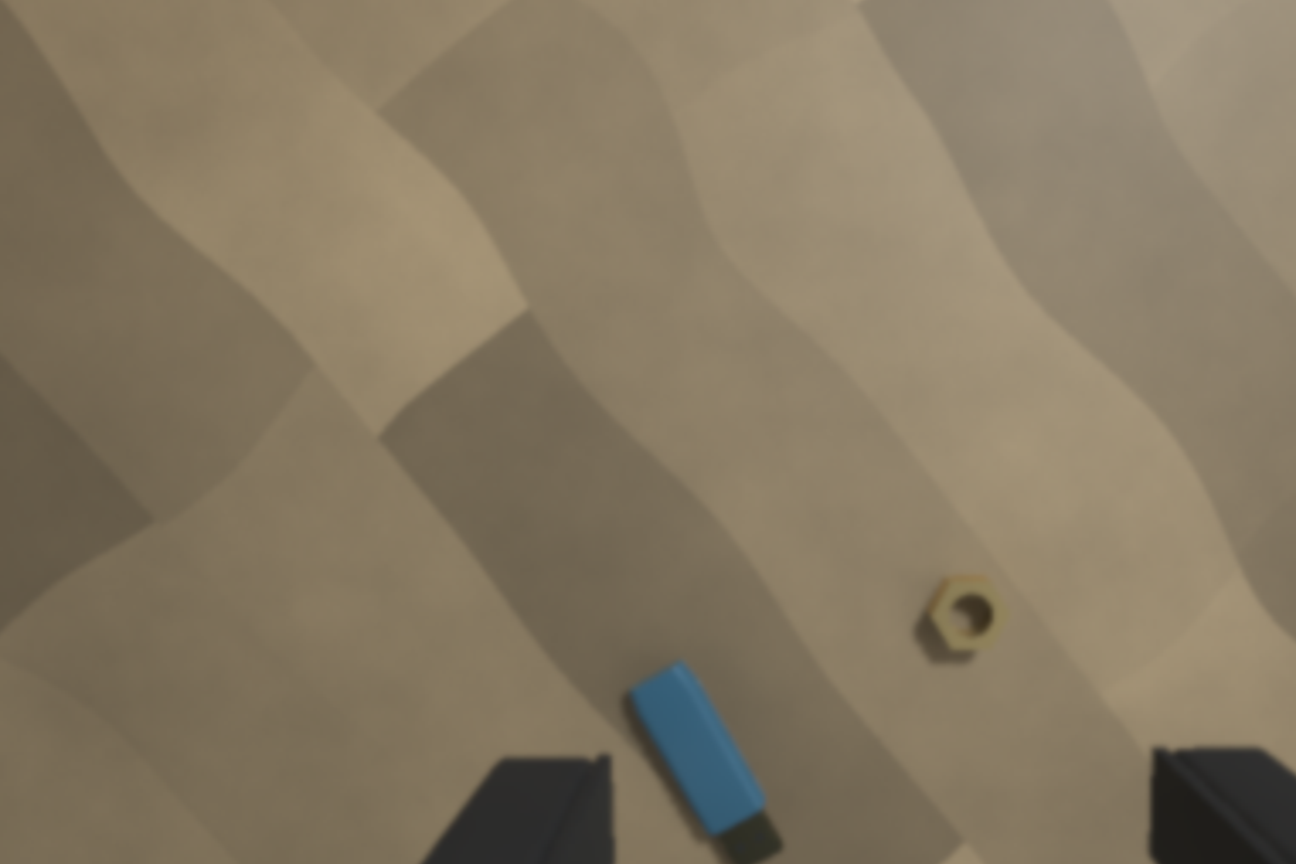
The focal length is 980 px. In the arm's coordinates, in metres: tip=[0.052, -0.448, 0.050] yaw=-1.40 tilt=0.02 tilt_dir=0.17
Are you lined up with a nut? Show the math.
Nut: at (984, 627)
Going straight down, the gripper lands at: (834, 614)
Offset right in the image ≈ 0.035 m
Offset up in the image ≈ -0.002 m
Image right, in the arm's axes = (cos(yaw), sin(yaw)) = (cos(-1.40), sin(-1.40)) = (0.170, -0.985)
Image up, in the arm's axes = (-sin(yaw), cos(yaw)) = (0.985, 0.170)
Move = offset right * image right + offset up * image up = 0.035 * (0.170, -0.985) + (-0.002) * (0.985, 0.170) = (0.004, -0.035) m
New position = tip + move = (0.052, -0.448) + (0.004, -0.035) = (0.056, -0.483) m
Distance to move = sqrt(0.004^2 + (-0.035)^2) = 0.035 m
Lined up (within 0.02 m)? 0.035 >= 0.02, so no
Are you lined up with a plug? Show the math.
Plug: at (705, 763)
Going straight down, the gripper lands at: (834, 614)
Offset right in the image ≈ -0.031 m
Offset up in the image ≈ -0.033 m
Image right, in the arm's axes = (cos(yaw), sin(yaw)) = (cos(-1.40), sin(-1.40)) = (0.170, -0.985)
Image up, in the arm's axes = (-sin(yaw), cos(yaw)) = (0.985, 0.170)
Move = offset right * image right + offset up * image up = -0.031 * (0.170, -0.985) + (-0.033) * (0.985, 0.170) = (-0.038, 0.025) m
New position = tip + move = (0.052, -0.448) + (-0.038, 0.025) = (0.014, -0.423) m
Distance to move = sqrt((-0.038)^2 + 0.025^2) = 0.045 m
Lined up (within 0.02 m)? 0.045 >= 0.02, so no
